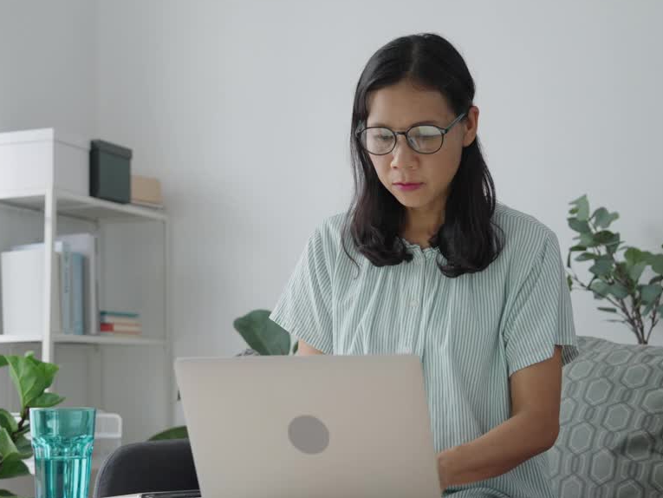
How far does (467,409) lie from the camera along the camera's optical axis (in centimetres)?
151

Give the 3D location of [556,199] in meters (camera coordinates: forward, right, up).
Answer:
(2.93, 0.60, 0.13)

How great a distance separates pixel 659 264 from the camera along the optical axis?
8.40ft

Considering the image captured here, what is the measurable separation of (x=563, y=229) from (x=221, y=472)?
193 centimetres

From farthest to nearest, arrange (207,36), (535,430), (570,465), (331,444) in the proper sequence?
1. (207,36)
2. (570,465)
3. (535,430)
4. (331,444)

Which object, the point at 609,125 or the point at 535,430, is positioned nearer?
the point at 535,430

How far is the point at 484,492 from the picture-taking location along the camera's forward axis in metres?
1.49

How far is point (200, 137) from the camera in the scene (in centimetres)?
340

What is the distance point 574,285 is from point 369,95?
1.53 m

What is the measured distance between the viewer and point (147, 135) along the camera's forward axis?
3.48m

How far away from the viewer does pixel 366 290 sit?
1.61 m

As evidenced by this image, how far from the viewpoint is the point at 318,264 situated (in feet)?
5.49

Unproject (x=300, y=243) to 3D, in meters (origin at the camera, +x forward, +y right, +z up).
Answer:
(3.23, -0.09, 0.02)

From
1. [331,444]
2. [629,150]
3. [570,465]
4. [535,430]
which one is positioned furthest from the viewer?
[629,150]

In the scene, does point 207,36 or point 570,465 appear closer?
point 570,465

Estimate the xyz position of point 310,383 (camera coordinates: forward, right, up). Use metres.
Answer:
(1.05, -0.02, -0.13)

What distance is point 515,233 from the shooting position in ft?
5.18

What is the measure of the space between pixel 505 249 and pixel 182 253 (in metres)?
1.96

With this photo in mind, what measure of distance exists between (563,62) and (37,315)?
1.58 meters

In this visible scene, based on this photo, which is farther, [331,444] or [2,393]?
[2,393]

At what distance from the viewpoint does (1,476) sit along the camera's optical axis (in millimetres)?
2334

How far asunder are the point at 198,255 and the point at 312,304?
1748 mm

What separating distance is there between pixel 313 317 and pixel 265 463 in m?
0.58
